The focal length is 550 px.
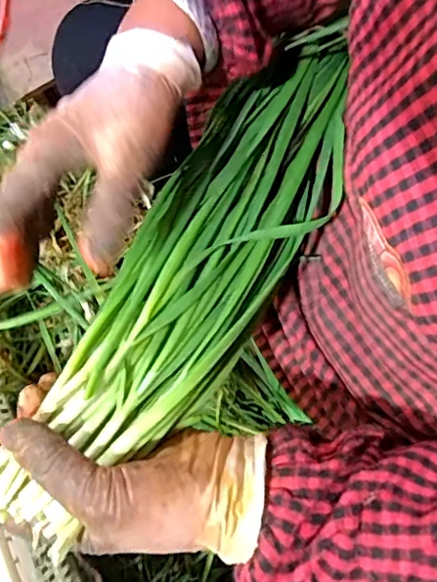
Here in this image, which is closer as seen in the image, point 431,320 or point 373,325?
point 431,320

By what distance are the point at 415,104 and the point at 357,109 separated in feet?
0.202

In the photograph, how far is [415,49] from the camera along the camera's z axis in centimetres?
23.2

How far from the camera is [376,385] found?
380 mm

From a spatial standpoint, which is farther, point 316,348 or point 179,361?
point 316,348

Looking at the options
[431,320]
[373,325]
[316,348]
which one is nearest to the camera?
[431,320]

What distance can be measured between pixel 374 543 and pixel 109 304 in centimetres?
18.7

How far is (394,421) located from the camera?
1.267 ft

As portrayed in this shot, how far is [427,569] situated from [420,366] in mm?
114

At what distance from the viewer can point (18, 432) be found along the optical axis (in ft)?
0.916

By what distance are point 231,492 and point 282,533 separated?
0.102 ft

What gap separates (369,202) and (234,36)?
12.5 cm

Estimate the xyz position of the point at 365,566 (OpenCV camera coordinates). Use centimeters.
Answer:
(7.0, 13.2, 28.1)

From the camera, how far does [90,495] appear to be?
0.270m

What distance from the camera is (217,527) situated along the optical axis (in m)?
0.280

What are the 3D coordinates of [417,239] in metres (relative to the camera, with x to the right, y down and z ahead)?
(0.093, -0.025, 0.257)

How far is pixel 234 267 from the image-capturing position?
34.1 centimetres

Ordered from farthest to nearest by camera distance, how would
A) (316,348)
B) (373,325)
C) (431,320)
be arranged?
(316,348)
(373,325)
(431,320)

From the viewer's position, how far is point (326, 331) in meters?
0.392

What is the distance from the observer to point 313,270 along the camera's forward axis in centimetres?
40.0

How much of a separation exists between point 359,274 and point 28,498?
231 millimetres

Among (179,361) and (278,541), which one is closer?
(278,541)

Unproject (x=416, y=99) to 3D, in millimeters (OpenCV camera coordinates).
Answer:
(86, -84, 232)
